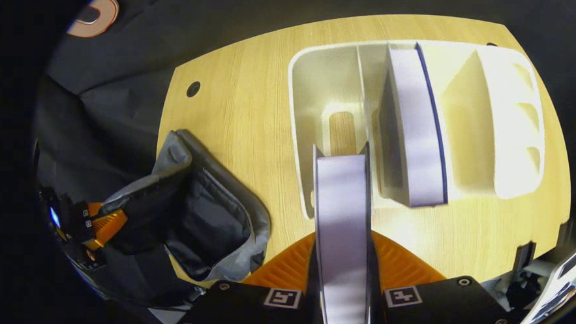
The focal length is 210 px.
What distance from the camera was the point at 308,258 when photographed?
11.1 centimetres

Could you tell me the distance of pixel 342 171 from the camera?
0.399 feet

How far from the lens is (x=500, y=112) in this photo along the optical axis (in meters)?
0.15

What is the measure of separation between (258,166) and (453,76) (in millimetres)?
402

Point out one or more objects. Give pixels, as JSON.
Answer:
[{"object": "bookshelf", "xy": [310, 106]}]

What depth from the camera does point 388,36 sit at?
35.3 cm

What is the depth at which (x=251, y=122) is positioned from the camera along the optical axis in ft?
1.50

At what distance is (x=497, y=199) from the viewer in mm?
233

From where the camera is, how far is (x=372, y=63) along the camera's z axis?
0.23m

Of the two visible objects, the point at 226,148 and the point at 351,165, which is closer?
the point at 351,165

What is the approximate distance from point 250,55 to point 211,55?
17.6cm

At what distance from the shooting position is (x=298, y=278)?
9.0cm

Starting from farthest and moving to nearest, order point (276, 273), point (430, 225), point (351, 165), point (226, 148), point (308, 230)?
point (226, 148), point (308, 230), point (430, 225), point (351, 165), point (276, 273)

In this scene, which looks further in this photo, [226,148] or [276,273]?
[226,148]

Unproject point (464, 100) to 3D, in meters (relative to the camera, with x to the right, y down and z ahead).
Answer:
(0.248, -0.101, 0.208)

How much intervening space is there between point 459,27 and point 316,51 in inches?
17.52

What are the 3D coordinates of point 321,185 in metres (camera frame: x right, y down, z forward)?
(0.020, 0.016, 0.124)
